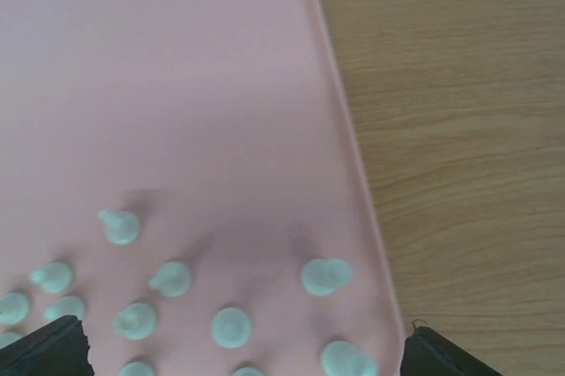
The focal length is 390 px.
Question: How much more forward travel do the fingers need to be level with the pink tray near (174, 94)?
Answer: 16.5 centimeters.

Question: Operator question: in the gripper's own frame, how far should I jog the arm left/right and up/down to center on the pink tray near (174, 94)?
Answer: Left: 4.6 centimeters, then up: 3.1 centimeters.

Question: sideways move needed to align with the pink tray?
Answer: Left: 4.6 centimeters.

